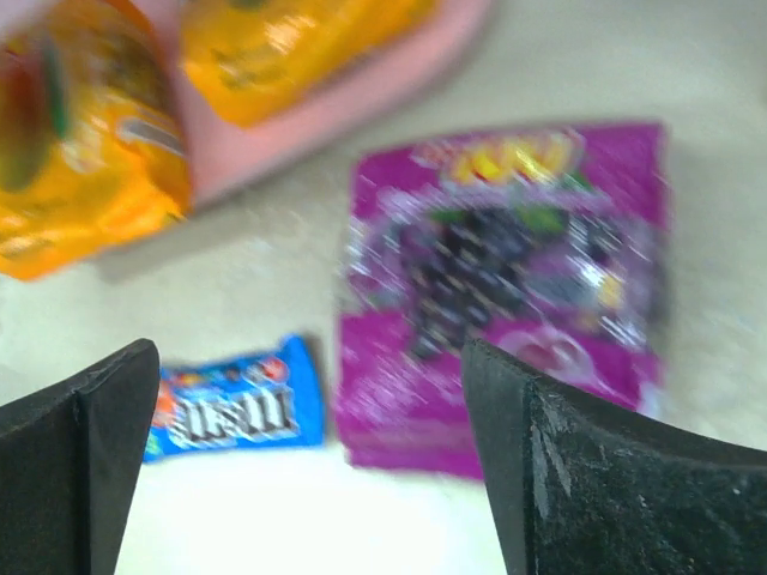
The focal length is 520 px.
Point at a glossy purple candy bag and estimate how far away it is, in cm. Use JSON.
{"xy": [508, 242], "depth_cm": 22.0}
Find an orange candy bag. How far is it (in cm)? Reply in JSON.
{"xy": [78, 185], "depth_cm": 31.2}
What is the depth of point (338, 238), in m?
0.32
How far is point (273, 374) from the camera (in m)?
0.30
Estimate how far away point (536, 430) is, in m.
0.10
